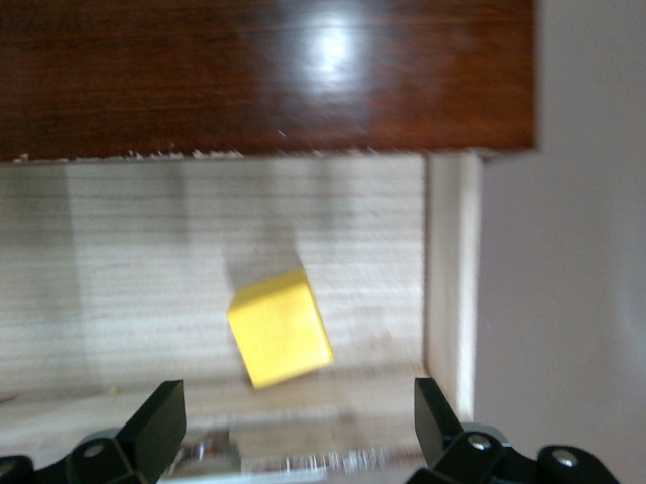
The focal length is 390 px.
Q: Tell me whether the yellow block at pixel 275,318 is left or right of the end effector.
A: left
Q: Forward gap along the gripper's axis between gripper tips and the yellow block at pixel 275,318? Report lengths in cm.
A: 7.5 centimeters
